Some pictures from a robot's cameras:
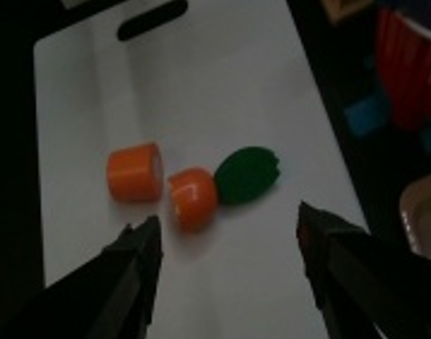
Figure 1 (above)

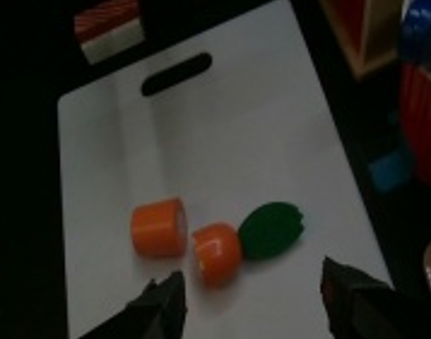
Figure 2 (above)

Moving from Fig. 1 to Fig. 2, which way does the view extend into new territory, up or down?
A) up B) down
A
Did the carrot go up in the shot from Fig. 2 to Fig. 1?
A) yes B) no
A
